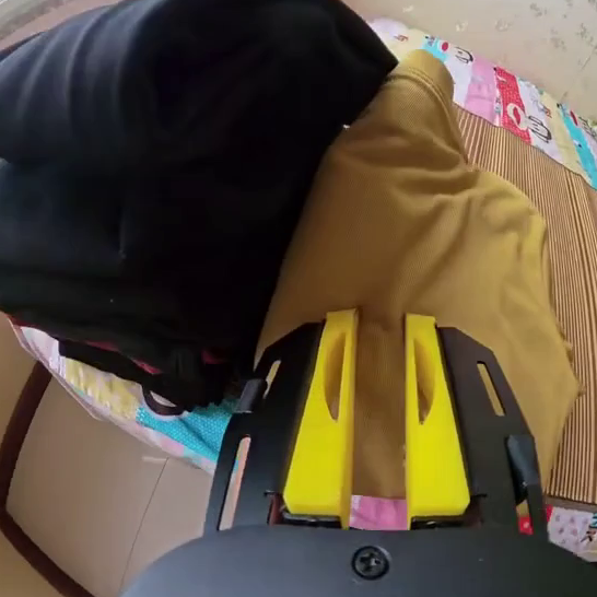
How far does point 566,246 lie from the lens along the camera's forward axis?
48.2 cm

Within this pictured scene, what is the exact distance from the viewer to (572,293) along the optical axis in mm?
419

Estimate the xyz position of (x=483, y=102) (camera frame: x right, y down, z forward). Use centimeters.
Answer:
(58.0, -69.9, 80.9)

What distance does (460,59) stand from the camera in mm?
1038

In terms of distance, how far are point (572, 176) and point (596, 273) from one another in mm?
415

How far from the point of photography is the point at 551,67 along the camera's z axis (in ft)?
3.136

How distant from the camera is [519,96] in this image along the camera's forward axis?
3.086ft

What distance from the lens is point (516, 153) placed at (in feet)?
2.116

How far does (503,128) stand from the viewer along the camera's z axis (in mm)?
716

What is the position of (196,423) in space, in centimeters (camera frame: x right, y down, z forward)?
(-14.2, 15.9, 38.7)

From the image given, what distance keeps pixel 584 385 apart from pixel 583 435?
0.281 ft

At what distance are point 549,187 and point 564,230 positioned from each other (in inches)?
6.33

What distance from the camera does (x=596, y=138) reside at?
0.912 meters

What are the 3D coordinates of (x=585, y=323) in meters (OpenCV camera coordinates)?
(0.505, 0.036, 0.387)

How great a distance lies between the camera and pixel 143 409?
0.412 metres
